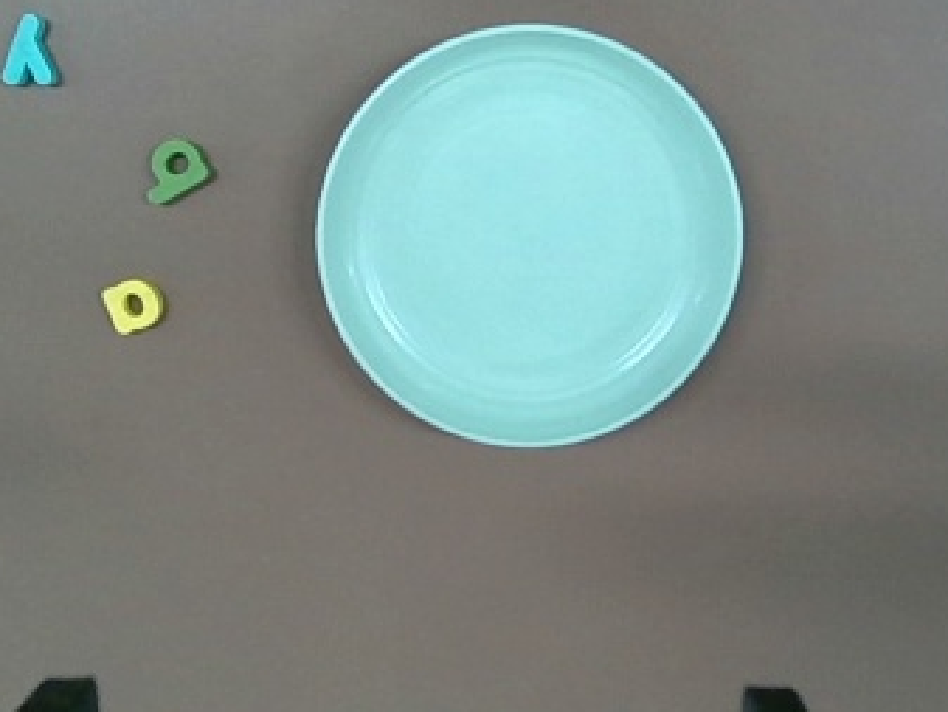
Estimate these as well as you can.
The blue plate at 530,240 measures 7.8 in across.
